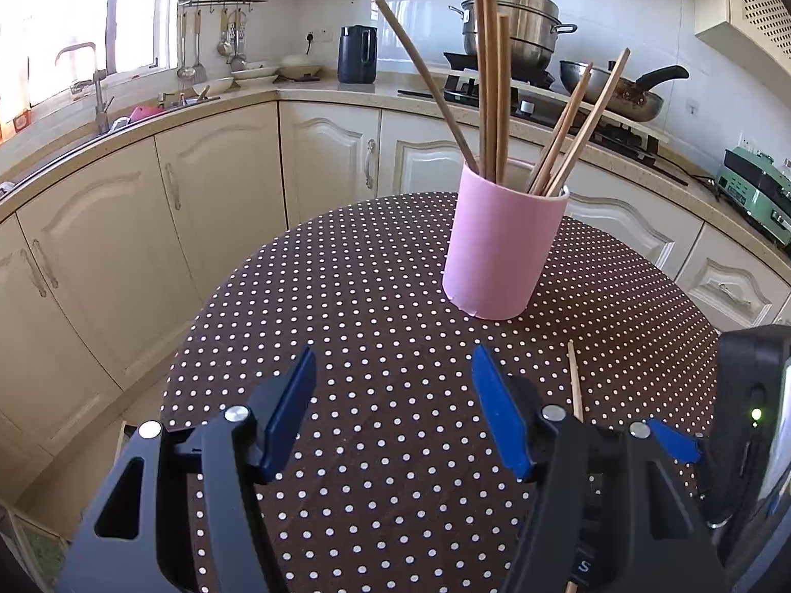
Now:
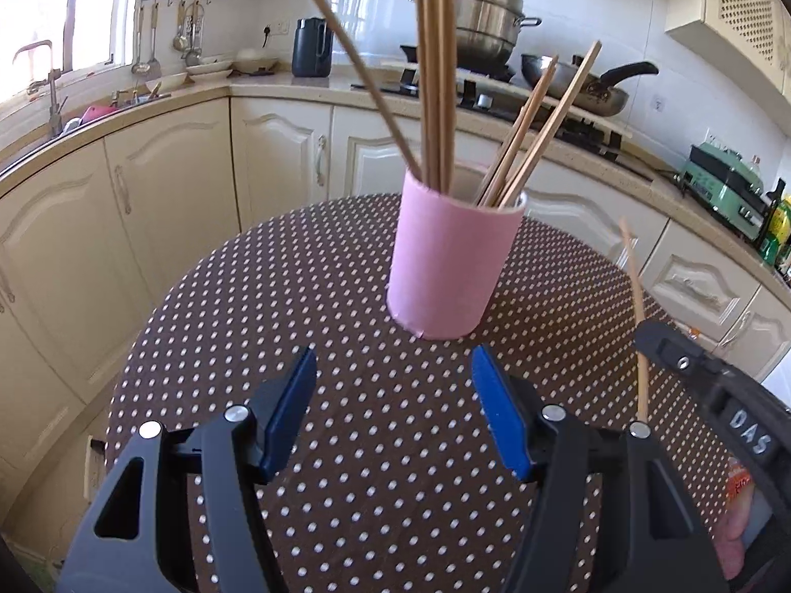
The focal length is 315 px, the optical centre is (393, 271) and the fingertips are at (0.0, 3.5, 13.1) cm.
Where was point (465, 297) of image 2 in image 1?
[515, 280]
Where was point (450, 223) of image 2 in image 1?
[503, 210]
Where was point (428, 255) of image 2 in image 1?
[482, 241]
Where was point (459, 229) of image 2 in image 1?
[510, 215]
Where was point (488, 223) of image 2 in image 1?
[537, 209]
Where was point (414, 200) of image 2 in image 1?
[471, 189]
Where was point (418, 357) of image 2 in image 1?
[471, 335]
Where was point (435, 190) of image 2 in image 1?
[490, 179]
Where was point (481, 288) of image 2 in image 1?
[529, 270]
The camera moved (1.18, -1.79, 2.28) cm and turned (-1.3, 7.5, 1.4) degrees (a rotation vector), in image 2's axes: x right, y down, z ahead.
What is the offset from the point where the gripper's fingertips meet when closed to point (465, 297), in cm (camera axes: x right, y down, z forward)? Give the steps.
Match in image 1: (515, 280)
Lens distortion: small
Without the rotation = (515, 280) rotated by (1.3, -7.5, -1.4) degrees = (470, 270)
Shift in y = 270 − 297 = -27 px
Pixels from centre = 270 − 271 = -1 px
Depth = (focal length × move down − pixels from centre × move ahead) / shift = (315 × (-1.79) − (-1) × 2.28) / (-27) = (-563.85 − (-2.28)) / (-27) = -561.57 / (-27) = 20.8 cm
Right of the camera = (x − centre x) × depth / focal length = (465 − 393) × 20.8 / 315 = 4.8 cm
Down from the camera = (y − centre y) × depth / focal length = (297 − 271) × 20.8 / 315 = 1.7 cm
From the fingertips = (right, down, depth) − fingertips = (4.8, 1.7, 20.8) − (0.0, 3.5, 13.1) = (4.8, -1.8, 7.7) cm
Is that point where the fingertips would close? no
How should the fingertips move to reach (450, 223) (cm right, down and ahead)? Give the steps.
Match in image 1: (503, 210)
Lens distortion: too large to triangulate
Depth by eye ≈ 17.1 cm
Right of the camera = (x − centre x) × depth / focal length = (450 − 393) × 17.1 / 315 = 3.1 cm
Down from the camera = (y − centre y) × depth / focal length = (223 − 271) × 17.1 / 315 = -2.6 cm
From the fingertips = (right, down, depth) − fingertips = (3.1, -2.6, 17.1) − (0.0, 3.5, 13.1) = (3.1, -6.1, 4.0) cm
Is that point where the fingertips would close? no
